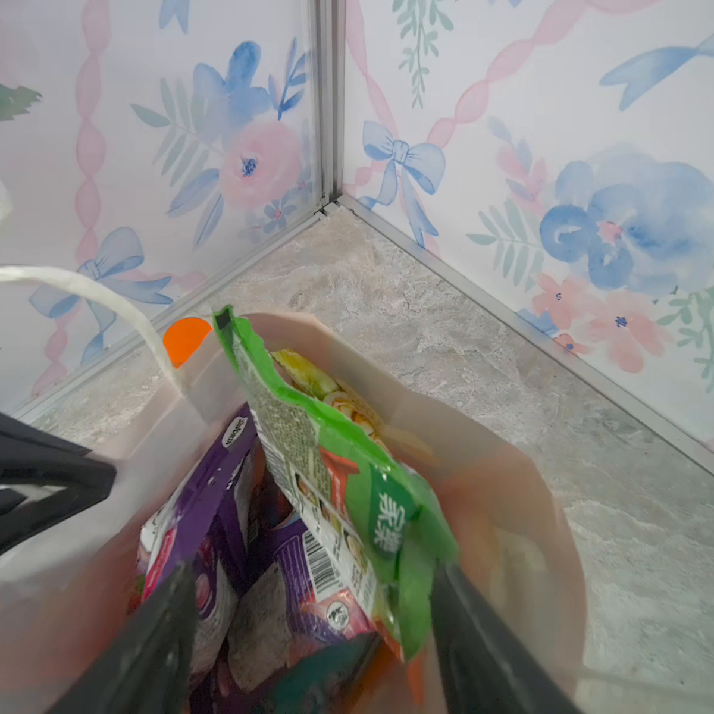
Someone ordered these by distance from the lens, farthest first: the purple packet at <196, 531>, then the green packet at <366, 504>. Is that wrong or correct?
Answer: correct
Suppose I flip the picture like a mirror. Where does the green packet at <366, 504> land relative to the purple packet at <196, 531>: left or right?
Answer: left
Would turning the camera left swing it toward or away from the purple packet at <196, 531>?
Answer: toward
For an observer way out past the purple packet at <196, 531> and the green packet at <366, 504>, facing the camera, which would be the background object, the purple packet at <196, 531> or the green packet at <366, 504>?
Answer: the green packet
